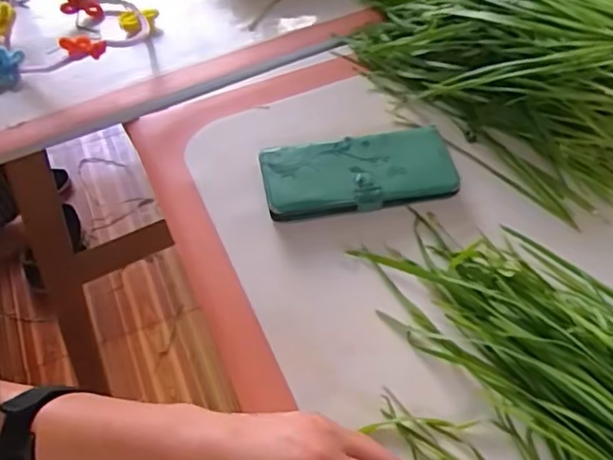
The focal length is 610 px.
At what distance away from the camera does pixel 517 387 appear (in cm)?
40.1

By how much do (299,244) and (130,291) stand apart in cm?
88.9

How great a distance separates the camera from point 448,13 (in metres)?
0.576

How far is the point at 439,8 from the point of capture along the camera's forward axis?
594 mm

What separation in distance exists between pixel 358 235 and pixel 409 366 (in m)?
0.119

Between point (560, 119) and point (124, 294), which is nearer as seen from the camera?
point (560, 119)

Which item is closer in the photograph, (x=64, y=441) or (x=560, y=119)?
(x=64, y=441)

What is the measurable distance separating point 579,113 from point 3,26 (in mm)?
580

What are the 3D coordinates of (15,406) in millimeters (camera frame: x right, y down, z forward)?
(-175, 106, 368)

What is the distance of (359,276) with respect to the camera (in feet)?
1.565

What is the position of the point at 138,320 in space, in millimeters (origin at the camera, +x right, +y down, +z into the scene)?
(-349, 188, 1264)

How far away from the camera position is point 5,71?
606 millimetres

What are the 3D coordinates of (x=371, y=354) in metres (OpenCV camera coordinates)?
(0.046, 0.089, 0.437)

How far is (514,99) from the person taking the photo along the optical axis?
528 mm

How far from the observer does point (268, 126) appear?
0.578m

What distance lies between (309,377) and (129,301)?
3.081ft

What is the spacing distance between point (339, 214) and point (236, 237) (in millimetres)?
88

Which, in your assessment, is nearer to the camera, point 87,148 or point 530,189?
point 530,189

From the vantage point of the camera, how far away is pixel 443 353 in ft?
1.402

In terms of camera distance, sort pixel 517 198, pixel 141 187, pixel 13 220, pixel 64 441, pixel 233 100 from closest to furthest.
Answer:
pixel 64 441 → pixel 517 198 → pixel 233 100 → pixel 13 220 → pixel 141 187

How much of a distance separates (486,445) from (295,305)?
16.2 centimetres

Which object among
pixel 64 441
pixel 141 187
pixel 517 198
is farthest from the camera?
pixel 141 187

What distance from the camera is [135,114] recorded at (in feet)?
1.955
